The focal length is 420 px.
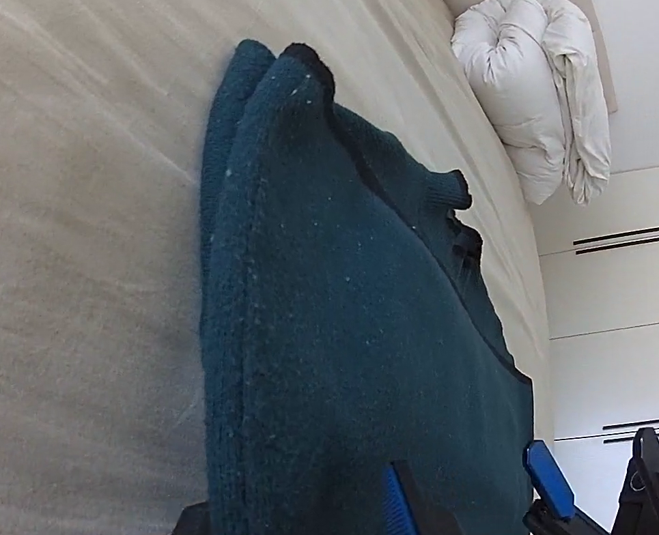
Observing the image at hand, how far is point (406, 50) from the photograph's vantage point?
448 millimetres

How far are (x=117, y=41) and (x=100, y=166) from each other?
48 mm

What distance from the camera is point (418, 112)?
1.275 ft

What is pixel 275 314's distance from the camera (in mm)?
120

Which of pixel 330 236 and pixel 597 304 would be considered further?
pixel 597 304

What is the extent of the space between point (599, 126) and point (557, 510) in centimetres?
123.5

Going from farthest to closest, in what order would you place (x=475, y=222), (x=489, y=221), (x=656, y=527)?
(x=489, y=221) > (x=475, y=222) > (x=656, y=527)

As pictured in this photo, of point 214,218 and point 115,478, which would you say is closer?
point 115,478

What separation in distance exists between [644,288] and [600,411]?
25.47 inches

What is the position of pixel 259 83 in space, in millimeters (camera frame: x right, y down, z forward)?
(-26, -72, 149)

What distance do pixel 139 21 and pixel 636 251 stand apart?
2.241m

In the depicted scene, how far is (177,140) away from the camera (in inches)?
4.69

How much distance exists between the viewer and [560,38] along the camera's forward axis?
35.48 inches

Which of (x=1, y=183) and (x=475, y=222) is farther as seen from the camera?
(x=475, y=222)

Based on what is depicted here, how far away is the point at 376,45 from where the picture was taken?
13.48 inches

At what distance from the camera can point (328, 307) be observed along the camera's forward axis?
0.147 m

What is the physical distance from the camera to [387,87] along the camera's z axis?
325 mm

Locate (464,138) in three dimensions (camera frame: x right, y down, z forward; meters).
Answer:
(0.199, -0.201, 0.586)

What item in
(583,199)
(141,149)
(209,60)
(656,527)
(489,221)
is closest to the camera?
(141,149)

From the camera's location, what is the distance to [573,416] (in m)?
1.492

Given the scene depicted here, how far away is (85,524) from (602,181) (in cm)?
147.4

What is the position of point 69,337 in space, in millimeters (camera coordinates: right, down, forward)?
(-55, 12, 76)

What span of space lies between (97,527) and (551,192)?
1.489 meters
